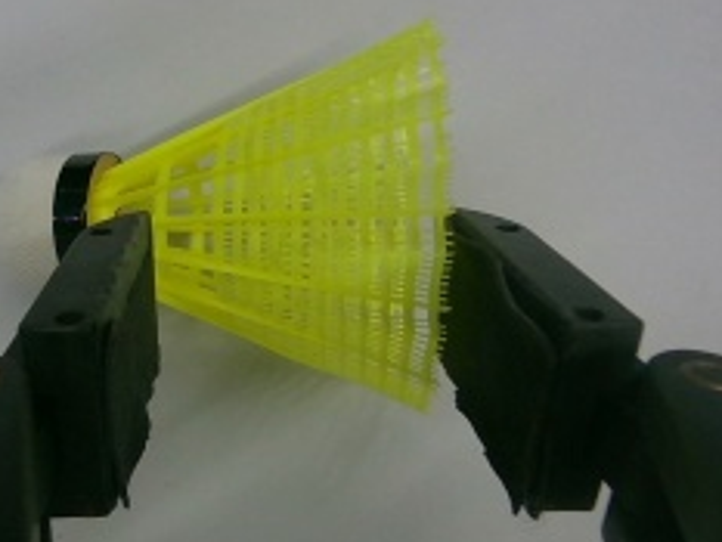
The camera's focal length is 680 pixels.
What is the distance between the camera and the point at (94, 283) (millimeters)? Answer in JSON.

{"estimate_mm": 79}

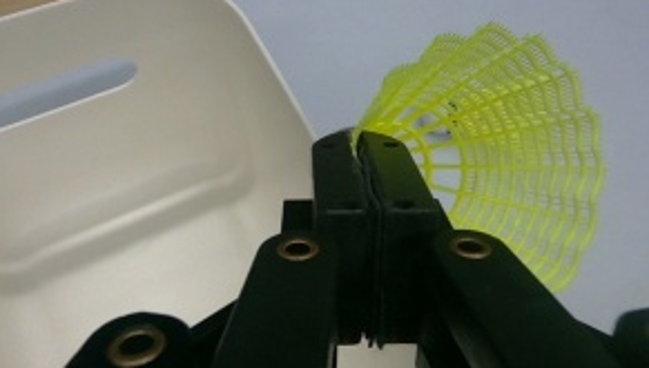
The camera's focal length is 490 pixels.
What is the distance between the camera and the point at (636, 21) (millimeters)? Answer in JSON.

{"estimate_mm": 419}

